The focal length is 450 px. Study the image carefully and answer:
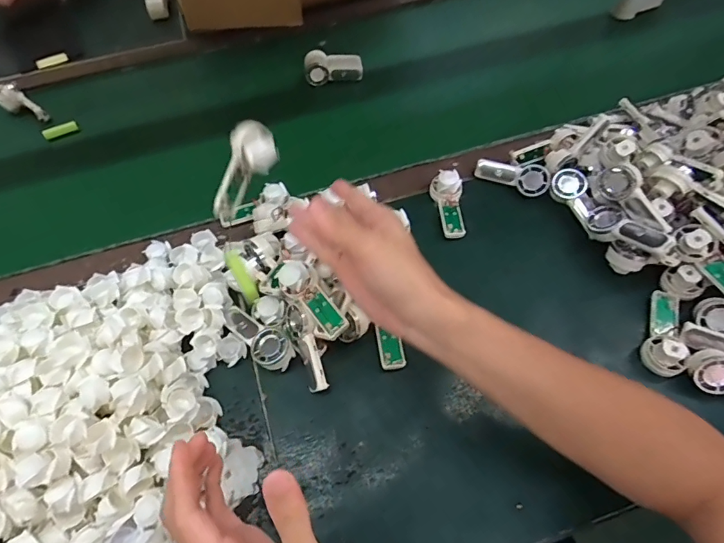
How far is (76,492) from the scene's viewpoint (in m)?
0.373

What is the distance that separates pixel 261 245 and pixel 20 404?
269mm

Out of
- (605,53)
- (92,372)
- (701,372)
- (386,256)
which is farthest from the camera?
(605,53)

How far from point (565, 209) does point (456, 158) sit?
155 millimetres

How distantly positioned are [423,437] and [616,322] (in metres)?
0.252

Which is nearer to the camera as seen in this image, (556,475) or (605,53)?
(556,475)

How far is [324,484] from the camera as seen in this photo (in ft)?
1.378

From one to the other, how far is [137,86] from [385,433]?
0.665 m

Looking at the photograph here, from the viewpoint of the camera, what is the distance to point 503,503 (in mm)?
418

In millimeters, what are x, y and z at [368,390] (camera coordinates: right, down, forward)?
(5, 121, 462)

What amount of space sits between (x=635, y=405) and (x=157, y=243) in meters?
0.512

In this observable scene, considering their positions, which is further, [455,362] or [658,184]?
[658,184]

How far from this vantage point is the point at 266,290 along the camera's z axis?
1.538 ft

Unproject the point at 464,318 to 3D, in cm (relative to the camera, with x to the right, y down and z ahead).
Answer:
(7.2, 3.3, 32.5)

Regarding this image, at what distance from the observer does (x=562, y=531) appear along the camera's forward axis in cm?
40.4

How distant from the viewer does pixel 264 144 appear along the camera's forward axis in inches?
16.74

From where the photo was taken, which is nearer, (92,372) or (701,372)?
(92,372)

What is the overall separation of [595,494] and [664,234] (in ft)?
0.878

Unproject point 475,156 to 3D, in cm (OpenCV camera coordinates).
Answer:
(15.4, -16.0, 62.6)

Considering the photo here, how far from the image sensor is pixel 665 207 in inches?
19.75

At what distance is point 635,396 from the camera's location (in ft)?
1.090

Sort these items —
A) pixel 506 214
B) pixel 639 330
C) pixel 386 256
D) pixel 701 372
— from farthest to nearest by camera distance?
pixel 506 214 > pixel 639 330 > pixel 701 372 > pixel 386 256

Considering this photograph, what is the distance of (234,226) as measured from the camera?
57.5cm
